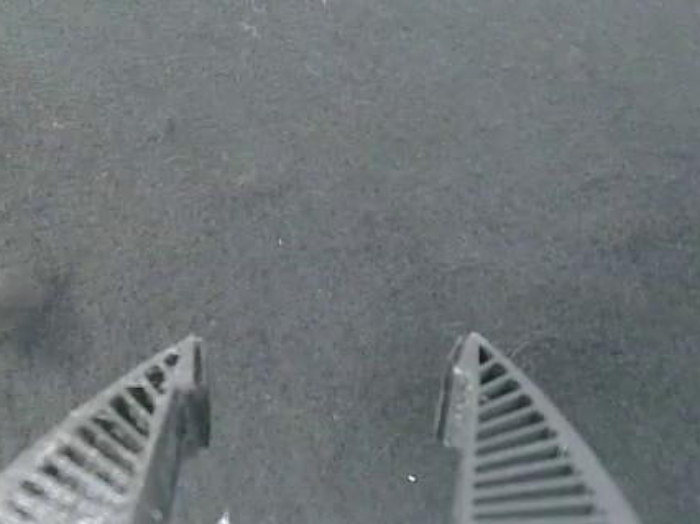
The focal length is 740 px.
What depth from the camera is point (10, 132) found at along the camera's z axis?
0.842 ft

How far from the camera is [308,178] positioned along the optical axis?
0.241 metres

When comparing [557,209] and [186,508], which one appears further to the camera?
[557,209]

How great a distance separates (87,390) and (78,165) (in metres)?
0.083

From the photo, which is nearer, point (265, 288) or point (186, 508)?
point (186, 508)

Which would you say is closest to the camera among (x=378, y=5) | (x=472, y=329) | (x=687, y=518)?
(x=687, y=518)

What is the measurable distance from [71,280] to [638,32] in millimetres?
204

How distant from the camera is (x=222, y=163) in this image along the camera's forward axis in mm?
245

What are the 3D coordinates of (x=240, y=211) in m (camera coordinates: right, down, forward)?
(-0.035, -0.016, 0.236)

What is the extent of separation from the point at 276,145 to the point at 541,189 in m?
0.085

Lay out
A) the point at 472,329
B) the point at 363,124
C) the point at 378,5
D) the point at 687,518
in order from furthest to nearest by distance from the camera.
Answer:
the point at 378,5 → the point at 363,124 → the point at 472,329 → the point at 687,518

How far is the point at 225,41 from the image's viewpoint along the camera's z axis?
272 mm

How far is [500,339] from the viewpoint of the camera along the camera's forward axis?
0.212 metres

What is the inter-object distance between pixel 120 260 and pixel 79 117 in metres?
0.064

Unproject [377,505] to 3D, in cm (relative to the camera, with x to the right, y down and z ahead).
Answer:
(0.7, 6.2, 19.1)

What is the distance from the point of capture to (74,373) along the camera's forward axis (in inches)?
8.31

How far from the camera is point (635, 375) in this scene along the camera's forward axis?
0.674ft

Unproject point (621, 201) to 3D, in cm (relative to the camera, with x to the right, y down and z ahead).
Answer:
(8.0, -1.8, 23.1)

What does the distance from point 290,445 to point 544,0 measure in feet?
0.591

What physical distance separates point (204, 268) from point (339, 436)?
6.7 cm

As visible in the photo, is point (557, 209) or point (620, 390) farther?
point (557, 209)

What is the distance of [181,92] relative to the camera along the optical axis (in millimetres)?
261

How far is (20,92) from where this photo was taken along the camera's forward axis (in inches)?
10.46
